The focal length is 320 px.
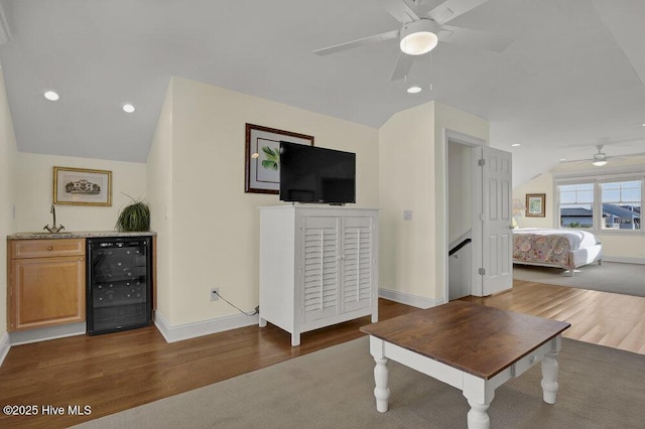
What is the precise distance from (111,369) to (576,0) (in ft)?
13.9

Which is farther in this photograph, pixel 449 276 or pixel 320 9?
pixel 449 276

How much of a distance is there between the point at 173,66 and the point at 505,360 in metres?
3.09

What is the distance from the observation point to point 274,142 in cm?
337

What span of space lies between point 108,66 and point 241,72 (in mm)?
1054

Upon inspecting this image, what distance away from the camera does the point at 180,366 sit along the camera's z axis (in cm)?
231

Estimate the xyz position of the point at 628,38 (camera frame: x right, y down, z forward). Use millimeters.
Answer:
(2329, -1339, 2422)

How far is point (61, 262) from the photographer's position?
9.28 ft

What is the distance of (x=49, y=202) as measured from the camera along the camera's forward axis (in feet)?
10.8

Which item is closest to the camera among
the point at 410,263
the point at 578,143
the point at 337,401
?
the point at 337,401

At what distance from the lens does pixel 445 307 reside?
2.25 m

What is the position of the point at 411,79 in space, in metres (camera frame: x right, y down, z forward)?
(0.94, -1.43, 3.36)

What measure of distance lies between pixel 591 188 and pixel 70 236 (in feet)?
35.5

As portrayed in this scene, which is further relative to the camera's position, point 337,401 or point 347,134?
point 347,134

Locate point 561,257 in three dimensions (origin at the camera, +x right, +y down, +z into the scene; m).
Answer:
(4.53, 0.81, 6.02)

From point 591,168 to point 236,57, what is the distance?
31.0ft

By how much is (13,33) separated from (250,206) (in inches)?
83.2

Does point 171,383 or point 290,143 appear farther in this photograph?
point 290,143

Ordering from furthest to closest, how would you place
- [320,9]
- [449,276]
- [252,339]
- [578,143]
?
[578,143], [449,276], [252,339], [320,9]

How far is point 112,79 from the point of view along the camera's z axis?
8.82 feet

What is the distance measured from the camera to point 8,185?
271 centimetres

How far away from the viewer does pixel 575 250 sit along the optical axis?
19.8 feet

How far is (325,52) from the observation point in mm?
2092
